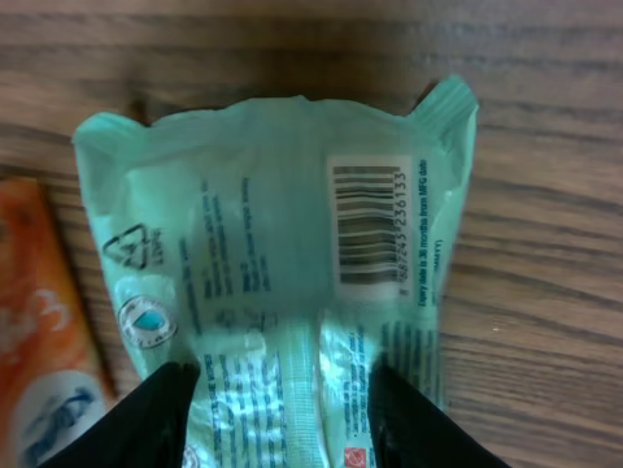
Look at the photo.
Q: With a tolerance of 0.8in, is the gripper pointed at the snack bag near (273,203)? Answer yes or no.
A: no
